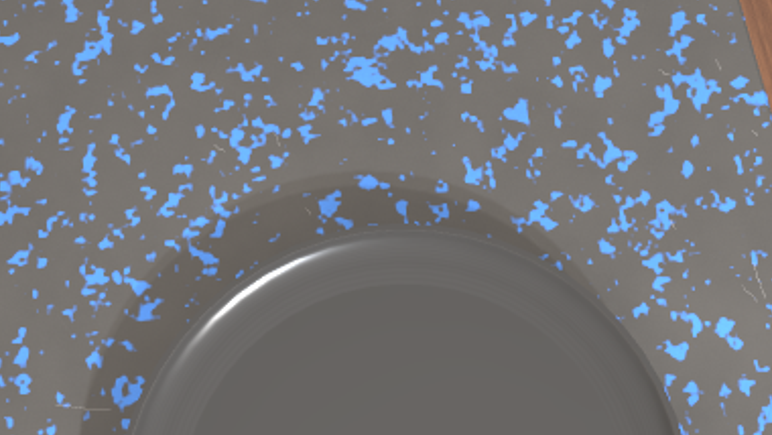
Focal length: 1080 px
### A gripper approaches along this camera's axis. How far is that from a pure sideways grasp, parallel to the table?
Approx. 73°.

